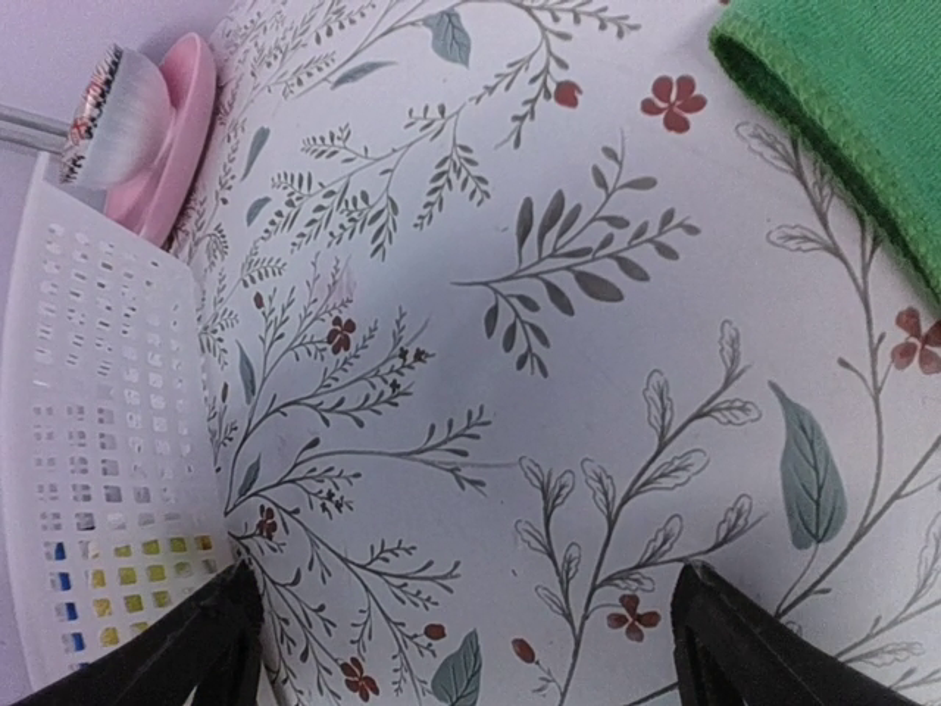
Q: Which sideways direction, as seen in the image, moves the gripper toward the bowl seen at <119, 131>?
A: left
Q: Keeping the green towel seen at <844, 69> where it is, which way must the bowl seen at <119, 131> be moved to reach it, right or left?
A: right
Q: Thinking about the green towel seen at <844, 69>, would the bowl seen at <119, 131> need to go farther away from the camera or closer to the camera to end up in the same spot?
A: closer
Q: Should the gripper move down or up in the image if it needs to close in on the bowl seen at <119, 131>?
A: up
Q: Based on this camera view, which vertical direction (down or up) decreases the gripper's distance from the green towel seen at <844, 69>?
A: up
